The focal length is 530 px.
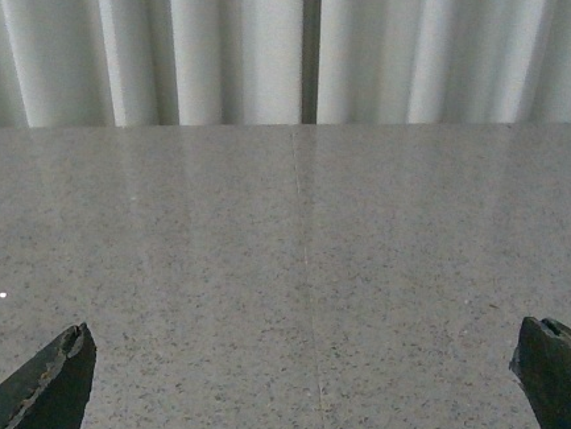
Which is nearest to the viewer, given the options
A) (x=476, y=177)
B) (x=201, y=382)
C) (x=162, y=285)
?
(x=201, y=382)

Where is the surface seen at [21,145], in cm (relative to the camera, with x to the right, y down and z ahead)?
(-30.6, -8.0, 58.8)

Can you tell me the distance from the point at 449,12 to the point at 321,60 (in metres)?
0.154

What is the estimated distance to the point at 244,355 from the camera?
1.040 feet

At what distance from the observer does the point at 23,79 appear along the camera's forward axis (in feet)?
2.057

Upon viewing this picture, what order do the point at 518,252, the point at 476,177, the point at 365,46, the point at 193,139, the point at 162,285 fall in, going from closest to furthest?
the point at 162,285 < the point at 518,252 < the point at 476,177 < the point at 193,139 < the point at 365,46

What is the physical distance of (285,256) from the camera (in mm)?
410

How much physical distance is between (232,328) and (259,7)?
42.0 centimetres

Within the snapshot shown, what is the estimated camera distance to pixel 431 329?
34.4cm

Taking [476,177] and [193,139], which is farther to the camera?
[193,139]

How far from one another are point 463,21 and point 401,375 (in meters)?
0.491

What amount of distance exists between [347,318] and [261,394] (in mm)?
85

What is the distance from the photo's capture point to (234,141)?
24.13 inches

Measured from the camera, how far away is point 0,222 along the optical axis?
442mm

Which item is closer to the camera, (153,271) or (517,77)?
(153,271)

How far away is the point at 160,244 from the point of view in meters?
0.418

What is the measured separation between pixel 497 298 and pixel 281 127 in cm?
35.9

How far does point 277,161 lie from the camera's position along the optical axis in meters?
0.567

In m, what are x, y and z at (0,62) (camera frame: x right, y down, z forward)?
(-0.367, -0.196, 0.650)

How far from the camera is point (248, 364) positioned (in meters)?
0.311

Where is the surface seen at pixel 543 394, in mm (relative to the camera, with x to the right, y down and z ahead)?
(46, 32, 96)

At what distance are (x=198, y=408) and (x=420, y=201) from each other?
299mm

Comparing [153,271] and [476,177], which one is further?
[476,177]
